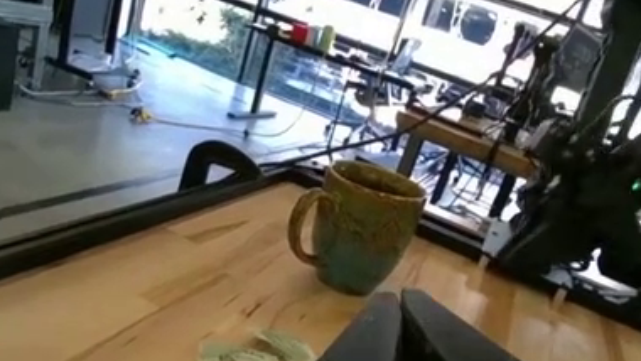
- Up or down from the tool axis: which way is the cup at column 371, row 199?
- Shift down.
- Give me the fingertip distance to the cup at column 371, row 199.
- 38.5 centimetres, roughly.
